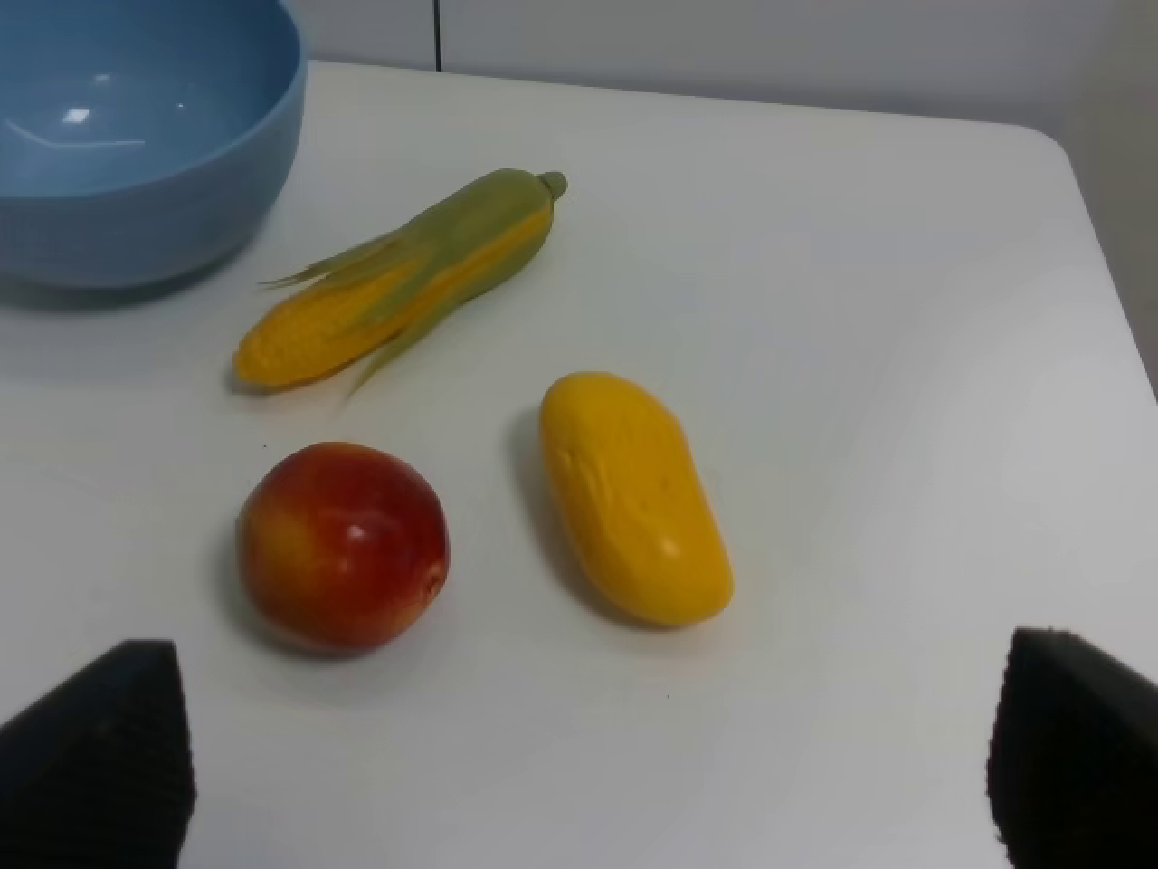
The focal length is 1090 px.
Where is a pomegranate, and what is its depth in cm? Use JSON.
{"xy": [342, 544], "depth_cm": 38.2}
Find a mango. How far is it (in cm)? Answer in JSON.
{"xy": [635, 498], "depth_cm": 42.3}
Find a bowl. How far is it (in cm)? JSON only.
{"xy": [134, 152], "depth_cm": 59.2}
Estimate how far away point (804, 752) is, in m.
0.415
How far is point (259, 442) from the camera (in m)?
0.492
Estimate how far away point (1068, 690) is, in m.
0.107
